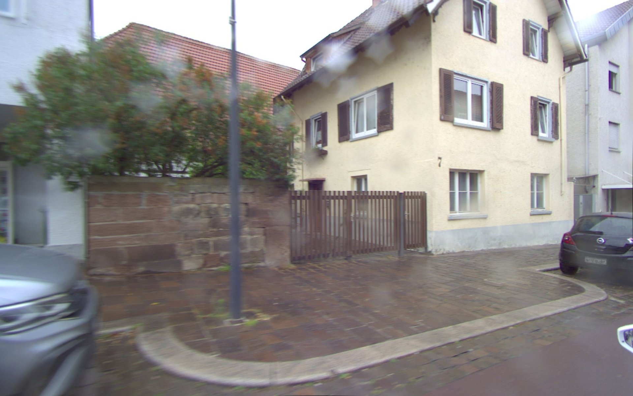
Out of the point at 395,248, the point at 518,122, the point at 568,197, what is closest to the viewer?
the point at 395,248

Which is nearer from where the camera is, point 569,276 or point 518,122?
point 569,276

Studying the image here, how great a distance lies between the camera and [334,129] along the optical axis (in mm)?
13391

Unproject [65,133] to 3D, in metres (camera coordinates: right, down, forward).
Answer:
(-3.86, -0.97, 4.93)

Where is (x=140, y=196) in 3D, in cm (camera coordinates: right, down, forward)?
(-314, -6, 571)

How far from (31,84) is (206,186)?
115 inches

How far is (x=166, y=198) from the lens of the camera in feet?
19.5

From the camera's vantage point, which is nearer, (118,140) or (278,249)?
(118,140)

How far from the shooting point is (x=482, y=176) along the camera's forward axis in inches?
428

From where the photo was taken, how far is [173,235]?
19.6 ft

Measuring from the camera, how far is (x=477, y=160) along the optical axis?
10.7 metres

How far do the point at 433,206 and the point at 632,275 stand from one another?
444 centimetres

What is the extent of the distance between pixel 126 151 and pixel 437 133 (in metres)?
8.11

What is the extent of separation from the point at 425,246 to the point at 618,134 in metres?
14.7

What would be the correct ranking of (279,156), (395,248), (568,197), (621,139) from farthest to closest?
1. (621,139)
2. (568,197)
3. (395,248)
4. (279,156)

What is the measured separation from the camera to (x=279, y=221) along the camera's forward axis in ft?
23.3

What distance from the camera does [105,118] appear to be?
15.5 ft

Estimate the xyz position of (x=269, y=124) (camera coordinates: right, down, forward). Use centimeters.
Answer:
(-100, -147, 654)

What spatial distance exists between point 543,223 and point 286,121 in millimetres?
11261

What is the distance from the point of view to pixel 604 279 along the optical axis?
6702mm

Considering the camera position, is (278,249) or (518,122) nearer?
(278,249)

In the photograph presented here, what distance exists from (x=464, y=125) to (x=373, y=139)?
2.95m

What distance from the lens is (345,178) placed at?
12864 mm
